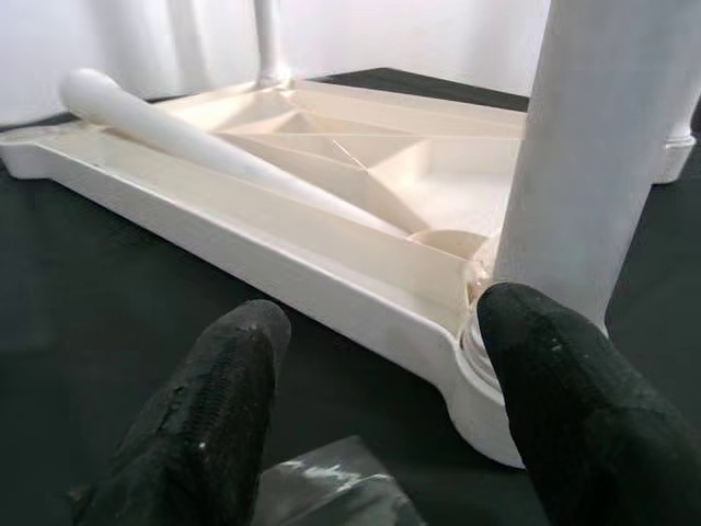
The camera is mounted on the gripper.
Tell me the distance between the camera and the spot at (306, 288). I need it in cm. Round it. Just the number.

18

How far is the spot at (153, 41) from me, looking through this camera, in cm? Round it. Just the number.

55

Compute the norm of the vector from the spot at (153, 41) to the spot at (577, 478). I need it in cm. Round it. Just the number.

64

Report the point-to-point distance between the spot at (403, 335) and the spot at (510, 272). I need it in cm. Round it. Just the number.

5

